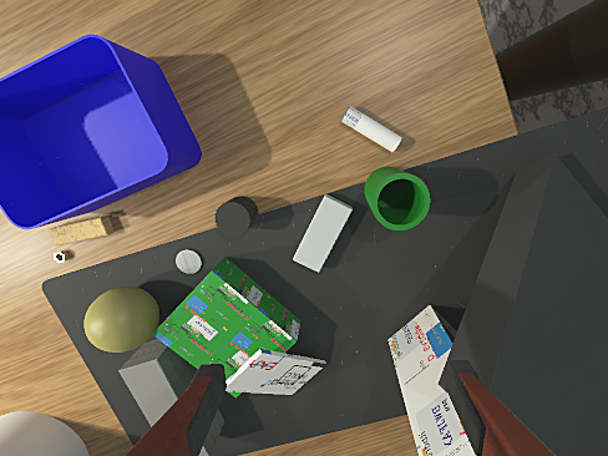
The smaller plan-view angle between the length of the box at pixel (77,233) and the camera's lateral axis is 14°.
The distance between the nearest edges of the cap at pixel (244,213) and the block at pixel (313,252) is 45 mm.
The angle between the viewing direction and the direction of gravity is 16°.
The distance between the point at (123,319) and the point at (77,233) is 93 mm.
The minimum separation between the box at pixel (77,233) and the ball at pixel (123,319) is 48 mm.
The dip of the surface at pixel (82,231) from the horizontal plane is 0°.
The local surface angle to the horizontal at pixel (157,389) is 0°.
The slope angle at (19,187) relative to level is 90°.
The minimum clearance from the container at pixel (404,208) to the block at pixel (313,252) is 14 mm.
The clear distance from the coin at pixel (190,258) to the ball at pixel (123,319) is 34 mm.
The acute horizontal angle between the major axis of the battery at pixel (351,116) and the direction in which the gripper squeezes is 31°.
